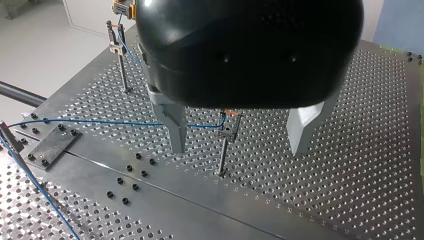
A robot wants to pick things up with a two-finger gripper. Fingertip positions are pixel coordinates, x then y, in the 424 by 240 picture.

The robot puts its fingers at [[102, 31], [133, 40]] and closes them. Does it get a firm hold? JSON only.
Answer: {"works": true}

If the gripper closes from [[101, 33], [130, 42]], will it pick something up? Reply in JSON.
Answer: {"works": true}

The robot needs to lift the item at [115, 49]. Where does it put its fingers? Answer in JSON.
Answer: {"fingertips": [[105, 34], [128, 40]]}

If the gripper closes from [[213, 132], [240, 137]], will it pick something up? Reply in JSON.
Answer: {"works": true}

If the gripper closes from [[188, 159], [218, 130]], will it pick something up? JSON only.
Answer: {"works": false, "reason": "slips"}

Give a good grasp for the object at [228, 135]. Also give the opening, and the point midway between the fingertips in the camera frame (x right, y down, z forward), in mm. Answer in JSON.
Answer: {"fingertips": [[217, 146], [241, 122]], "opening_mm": 70, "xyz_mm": [26, 12, 512]}

